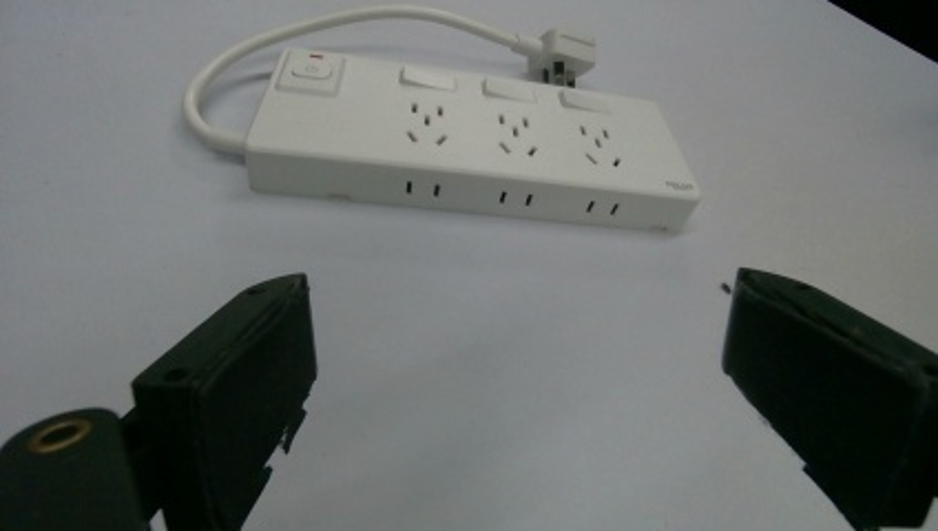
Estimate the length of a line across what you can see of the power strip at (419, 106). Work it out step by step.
Real size ≈ 25.4 cm
Edges: (190, 84), (672, 132)
Size in pixels = √((672 - 190)² + (132 - 84)²) = 484 px
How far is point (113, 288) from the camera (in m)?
0.17
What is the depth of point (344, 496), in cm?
14.4
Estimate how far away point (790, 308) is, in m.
0.08
